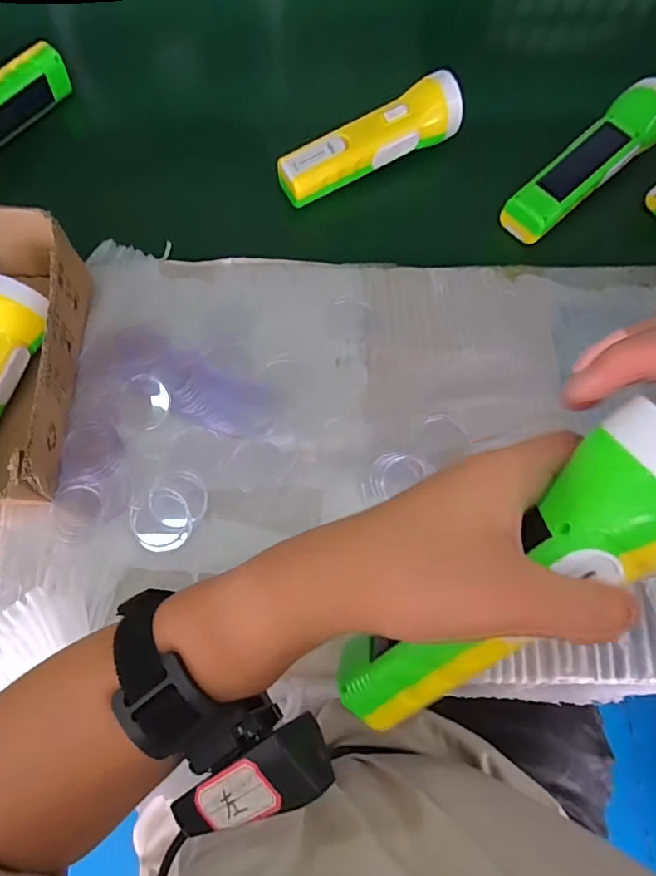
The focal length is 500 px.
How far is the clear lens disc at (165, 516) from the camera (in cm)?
37.7
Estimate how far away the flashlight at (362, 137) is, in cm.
44.2
